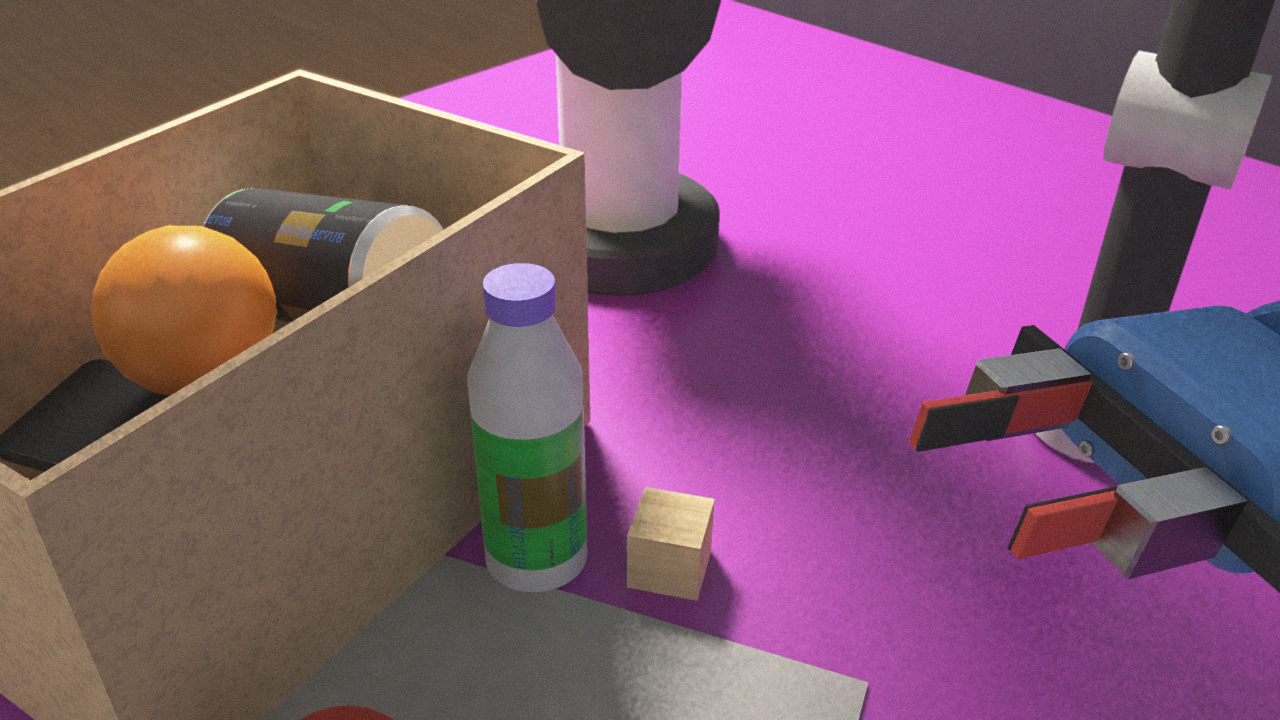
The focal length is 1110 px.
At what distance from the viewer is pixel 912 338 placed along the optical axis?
2.373 ft

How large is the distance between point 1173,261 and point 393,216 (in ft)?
1.268

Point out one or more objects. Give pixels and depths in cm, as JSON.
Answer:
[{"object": "bottle", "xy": [528, 434], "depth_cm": 48.1}]

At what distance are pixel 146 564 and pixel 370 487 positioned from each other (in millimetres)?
112

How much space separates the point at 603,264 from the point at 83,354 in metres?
0.322

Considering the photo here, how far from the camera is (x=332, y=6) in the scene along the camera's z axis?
13.014 feet

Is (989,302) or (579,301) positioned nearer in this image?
(579,301)

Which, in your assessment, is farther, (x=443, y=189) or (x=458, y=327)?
(x=443, y=189)

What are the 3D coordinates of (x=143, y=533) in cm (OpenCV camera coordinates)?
(-17.4, 6.1, 38.7)

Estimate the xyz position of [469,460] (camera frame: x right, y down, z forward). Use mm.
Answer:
(-85, 50, 549)

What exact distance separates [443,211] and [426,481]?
170 millimetres

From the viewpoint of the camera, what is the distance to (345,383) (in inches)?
17.78

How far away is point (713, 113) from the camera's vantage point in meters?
1.022

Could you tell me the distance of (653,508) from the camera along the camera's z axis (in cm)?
53.9

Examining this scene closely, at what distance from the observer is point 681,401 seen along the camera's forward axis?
0.666 meters

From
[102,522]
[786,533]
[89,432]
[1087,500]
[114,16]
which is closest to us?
[1087,500]

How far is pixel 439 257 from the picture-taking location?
477mm

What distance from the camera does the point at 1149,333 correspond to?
312 millimetres
